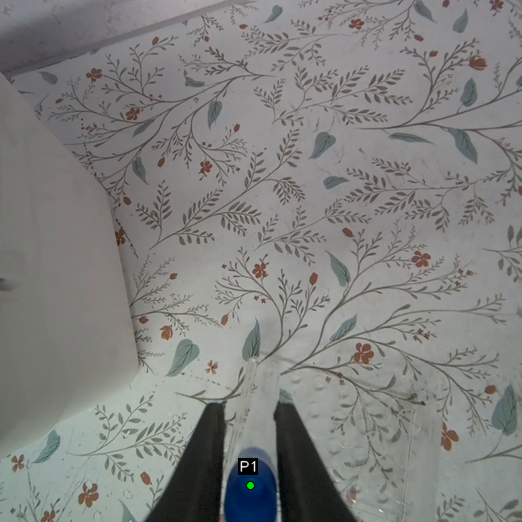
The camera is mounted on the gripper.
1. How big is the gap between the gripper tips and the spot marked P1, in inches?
0.8 inches
